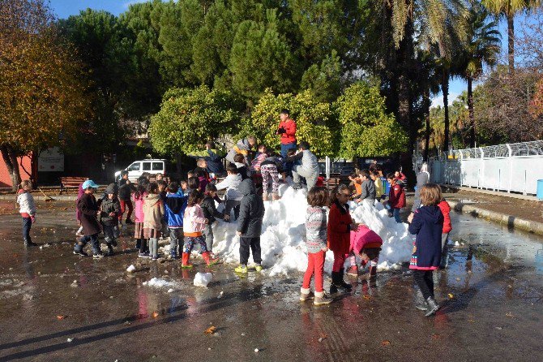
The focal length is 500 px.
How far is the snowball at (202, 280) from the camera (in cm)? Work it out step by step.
Edge pixels: (193, 279), (212, 279)
Actual size: about 27.4 cm
Size in the image = 212 - 193 = 19 px
Depth = focal length * actual size / size in the image = 500 * 27.4 / 19 = 721.1 cm
